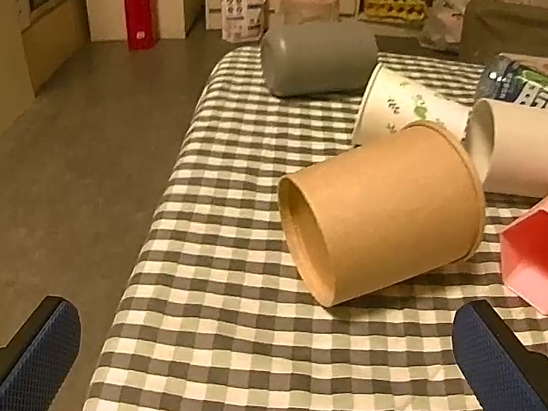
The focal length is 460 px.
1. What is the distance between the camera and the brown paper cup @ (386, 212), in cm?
About 20.8 centimetres.
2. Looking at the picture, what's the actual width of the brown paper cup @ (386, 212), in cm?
About 7.2 centimetres.
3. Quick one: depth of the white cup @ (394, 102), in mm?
About 327 millimetres.
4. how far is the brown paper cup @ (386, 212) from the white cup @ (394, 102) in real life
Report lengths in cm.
About 14.4 centimetres.
